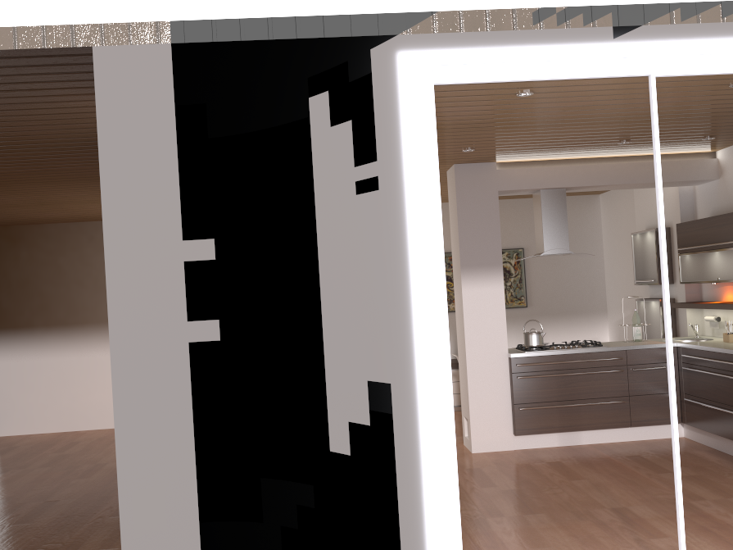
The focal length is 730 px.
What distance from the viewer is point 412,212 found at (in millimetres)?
3286

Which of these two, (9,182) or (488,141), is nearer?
(488,141)

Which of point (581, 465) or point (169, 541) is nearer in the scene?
point (169, 541)

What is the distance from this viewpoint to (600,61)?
3383 mm

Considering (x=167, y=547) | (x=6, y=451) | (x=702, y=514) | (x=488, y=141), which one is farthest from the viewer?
(x=6, y=451)

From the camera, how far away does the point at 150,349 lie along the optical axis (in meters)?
3.20

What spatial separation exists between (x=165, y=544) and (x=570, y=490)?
3249 mm

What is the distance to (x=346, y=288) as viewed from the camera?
326 cm

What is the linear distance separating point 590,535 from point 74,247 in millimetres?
7486

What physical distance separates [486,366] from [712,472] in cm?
207

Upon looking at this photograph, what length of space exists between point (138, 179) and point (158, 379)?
88 centimetres

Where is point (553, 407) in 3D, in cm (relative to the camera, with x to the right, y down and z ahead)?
(173, 123, 671)

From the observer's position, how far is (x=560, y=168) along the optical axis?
6869mm

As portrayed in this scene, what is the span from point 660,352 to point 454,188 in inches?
97.3

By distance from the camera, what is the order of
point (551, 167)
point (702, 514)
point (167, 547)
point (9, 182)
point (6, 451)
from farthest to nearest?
point (6, 451) > point (551, 167) > point (9, 182) > point (702, 514) > point (167, 547)

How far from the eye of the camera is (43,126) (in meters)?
4.54

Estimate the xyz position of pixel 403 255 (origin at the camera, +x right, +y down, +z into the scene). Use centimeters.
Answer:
(17, -9, 328)

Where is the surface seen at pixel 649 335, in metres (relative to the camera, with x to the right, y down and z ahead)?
(3.10, 0.66, 7.94)

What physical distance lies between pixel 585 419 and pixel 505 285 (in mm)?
3269

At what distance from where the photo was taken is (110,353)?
3.18 m

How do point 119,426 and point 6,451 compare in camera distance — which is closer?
point 119,426

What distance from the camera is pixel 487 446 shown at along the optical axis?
6745mm

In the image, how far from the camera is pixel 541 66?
337 centimetres
